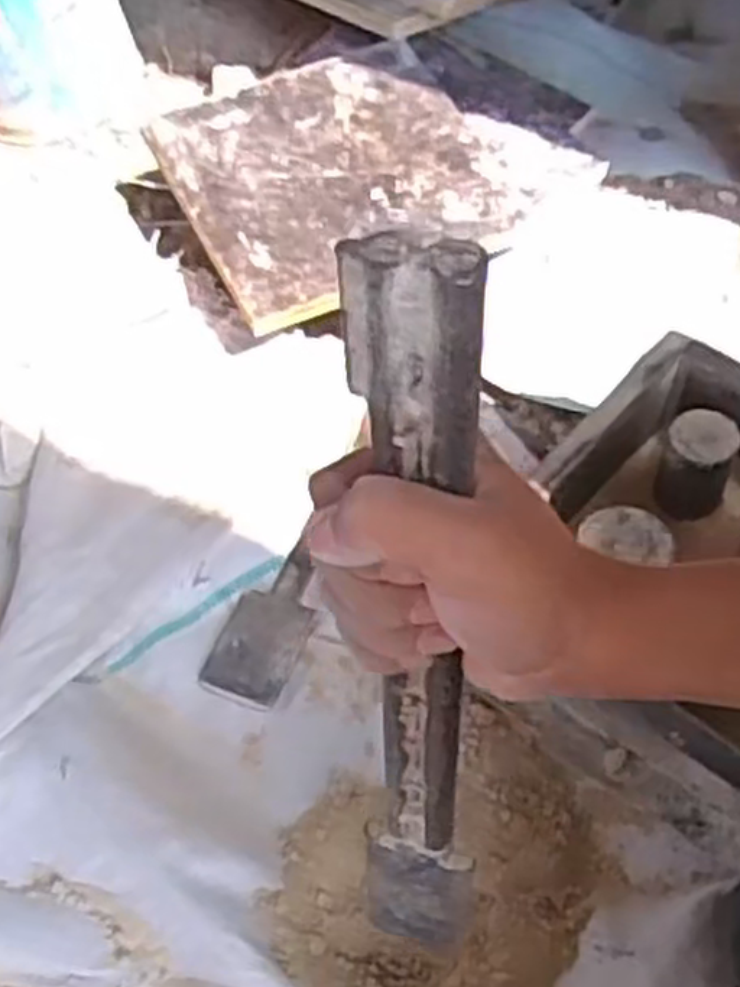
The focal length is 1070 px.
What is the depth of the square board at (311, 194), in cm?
87.3
